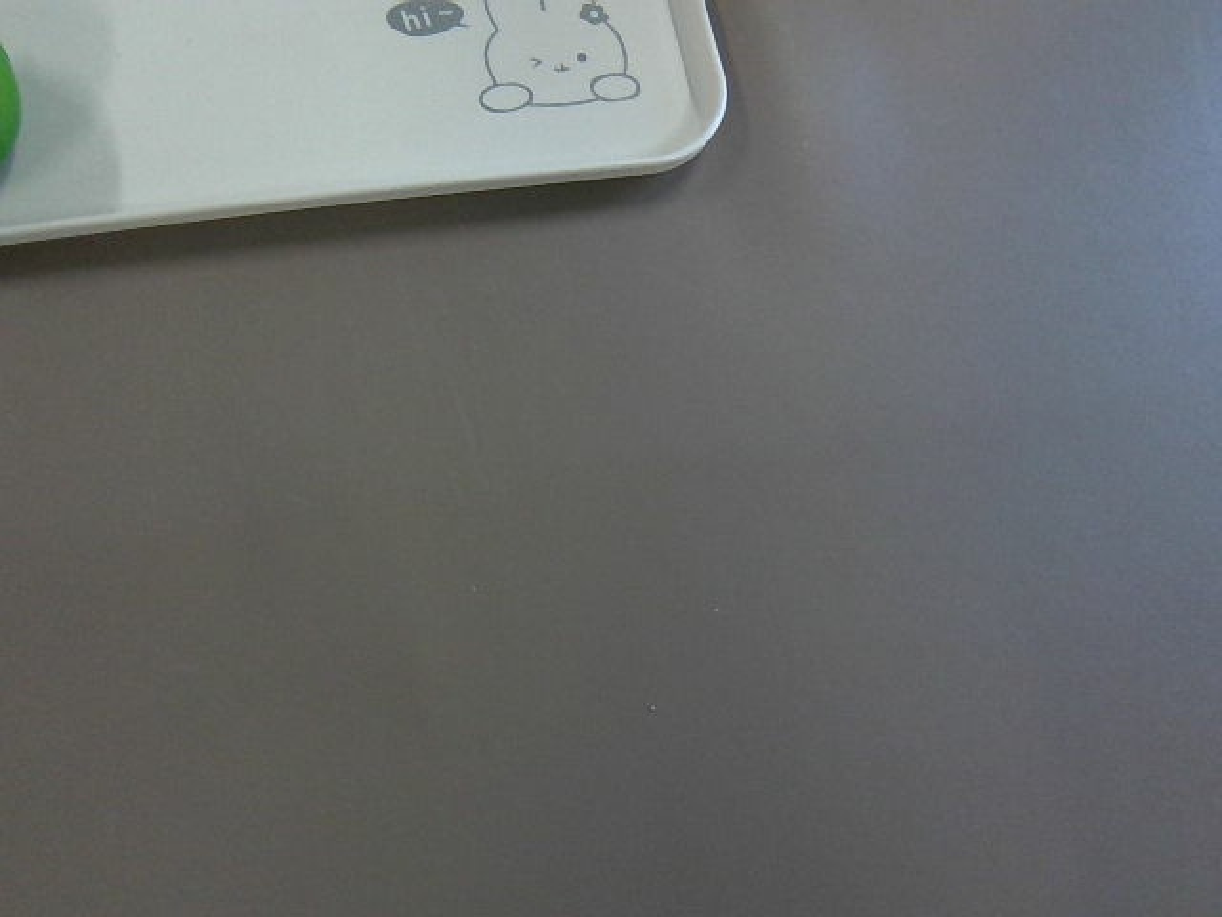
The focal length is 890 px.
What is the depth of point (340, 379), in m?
0.292
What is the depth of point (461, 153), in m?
0.316
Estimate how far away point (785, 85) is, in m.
0.344
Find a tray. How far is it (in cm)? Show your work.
Position in the image: (287, 134)
Edge pixels: (20, 123), (720, 123)
Apparent span = 720 - 20 = 700 px
True span ~ 24.2 cm
Depth = focal length * true span / apparent span = 890 * 24.2 / 700 = 30.8 cm
